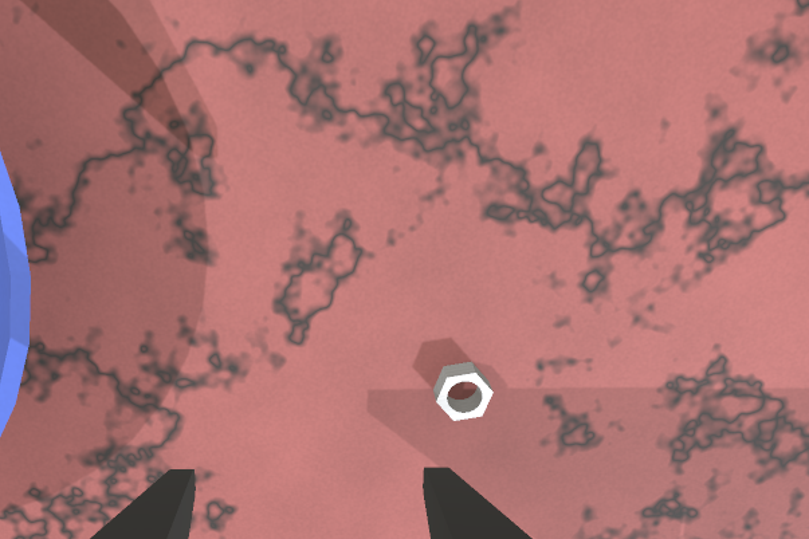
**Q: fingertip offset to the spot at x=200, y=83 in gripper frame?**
Estimate: 1.9 cm left, 5.4 cm up and 4.0 cm forward.

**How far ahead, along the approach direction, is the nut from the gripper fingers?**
That'd be 3.7 cm.

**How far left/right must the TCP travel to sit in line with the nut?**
Probably 3.1 cm right.

